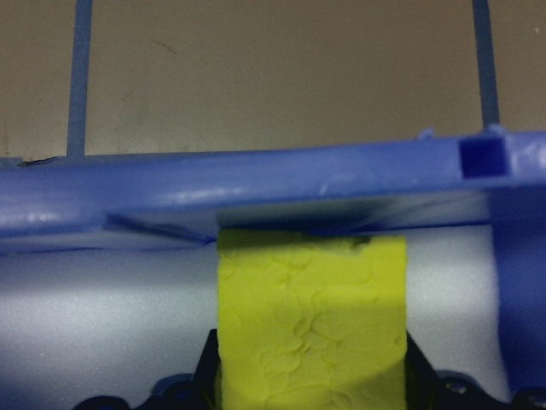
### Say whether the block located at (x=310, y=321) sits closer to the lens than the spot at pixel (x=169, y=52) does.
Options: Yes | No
Yes

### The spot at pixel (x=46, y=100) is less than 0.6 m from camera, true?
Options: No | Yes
Yes

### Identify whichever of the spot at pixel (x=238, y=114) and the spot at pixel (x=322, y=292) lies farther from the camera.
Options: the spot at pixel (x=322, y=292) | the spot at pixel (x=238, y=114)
the spot at pixel (x=238, y=114)

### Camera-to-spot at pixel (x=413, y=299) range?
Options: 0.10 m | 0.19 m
0.19 m

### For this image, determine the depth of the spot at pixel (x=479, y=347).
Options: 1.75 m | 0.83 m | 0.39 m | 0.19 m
0.19 m

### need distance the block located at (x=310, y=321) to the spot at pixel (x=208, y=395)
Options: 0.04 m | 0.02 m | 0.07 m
0.04 m

